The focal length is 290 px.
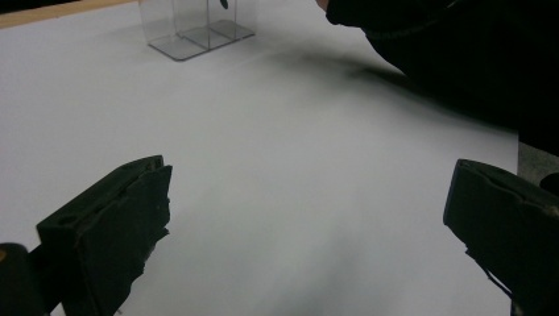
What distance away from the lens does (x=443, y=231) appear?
0.624 ft

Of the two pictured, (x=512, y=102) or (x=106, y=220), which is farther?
(x=512, y=102)

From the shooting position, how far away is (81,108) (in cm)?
23.3

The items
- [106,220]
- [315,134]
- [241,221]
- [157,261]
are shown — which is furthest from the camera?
[315,134]

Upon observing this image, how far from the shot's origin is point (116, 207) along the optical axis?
0.211 ft

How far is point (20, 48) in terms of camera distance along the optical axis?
28.8 cm

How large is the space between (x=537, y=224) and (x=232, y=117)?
0.215 meters

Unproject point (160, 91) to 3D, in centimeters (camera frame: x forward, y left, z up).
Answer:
(26.2, 11.0, 6.1)

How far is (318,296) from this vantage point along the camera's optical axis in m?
0.151

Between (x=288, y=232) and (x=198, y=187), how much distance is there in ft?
0.218

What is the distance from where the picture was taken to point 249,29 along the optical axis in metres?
0.364

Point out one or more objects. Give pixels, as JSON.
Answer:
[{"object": "clear organizer", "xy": [191, 30]}]

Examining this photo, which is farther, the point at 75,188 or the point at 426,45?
the point at 426,45

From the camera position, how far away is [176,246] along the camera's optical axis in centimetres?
16.0

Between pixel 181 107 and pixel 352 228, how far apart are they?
6.83 inches

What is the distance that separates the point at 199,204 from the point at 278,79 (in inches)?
6.76

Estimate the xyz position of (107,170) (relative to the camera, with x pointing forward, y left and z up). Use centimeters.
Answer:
(19.1, 11.6, -0.8)

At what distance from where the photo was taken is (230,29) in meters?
0.336
